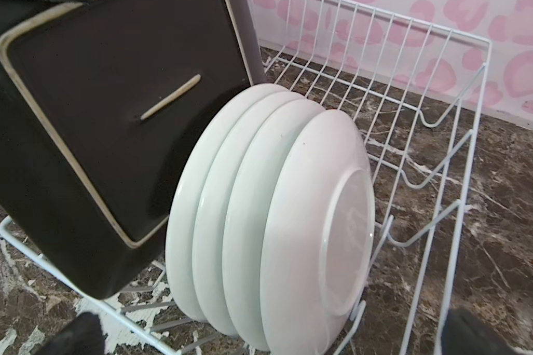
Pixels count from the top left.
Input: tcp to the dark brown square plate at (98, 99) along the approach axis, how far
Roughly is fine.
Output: 12 centimetres from the fingertips.
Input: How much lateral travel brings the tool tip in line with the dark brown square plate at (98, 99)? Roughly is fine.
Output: Best guess: 9 centimetres to the left.
